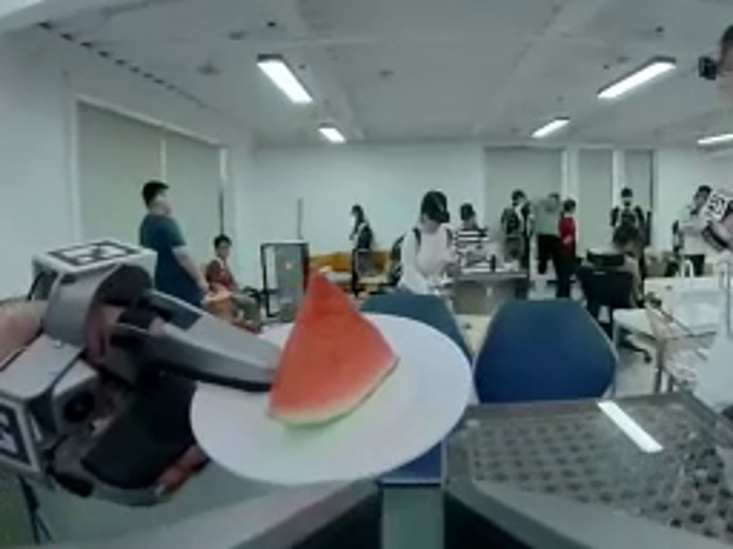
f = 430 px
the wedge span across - 0.054 metres
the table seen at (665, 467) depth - 0.719 metres
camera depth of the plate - 0.220 metres
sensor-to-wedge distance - 0.217 metres
